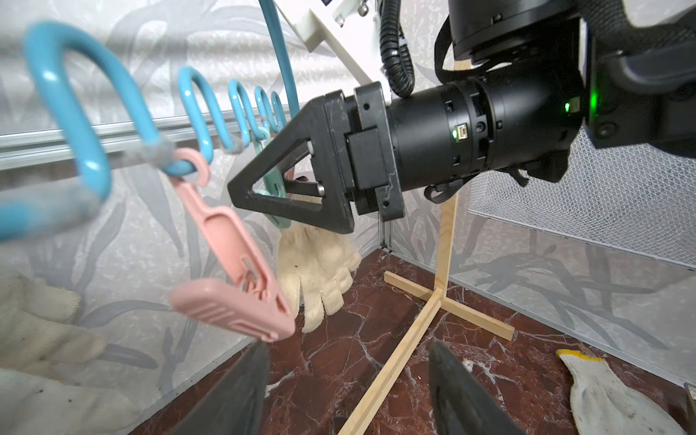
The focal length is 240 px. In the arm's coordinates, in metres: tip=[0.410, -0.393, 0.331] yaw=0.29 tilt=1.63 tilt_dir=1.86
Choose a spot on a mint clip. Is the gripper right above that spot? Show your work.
Mint clip: pixel (273, 181)
Spot straight below the gripper: below the image
Error right in the image ≈ -0.048 m
Error up in the image ≈ 0.096 m
Image right, in the arm's axes = (cos(yaw), sin(yaw)) = (cos(0.29), sin(0.29)) = (0.958, 0.286)
Image up, in the arm's axes = (-sin(yaw), cos(yaw)) = (-0.286, 0.958)
Move = error right × image right + error up × image up = -0.048 × (0.958, 0.286) + 0.096 × (-0.286, 0.958) = (-0.073, 0.078) m
Goal = tip + move = (0.410, -0.393) + (-0.073, 0.078) = (0.337, -0.315) m
Length of the move = √((-0.073)² + 0.078²) = 0.107 m
Lined up (within 0.02 m)? 0.107 ≥ 0.02, so no
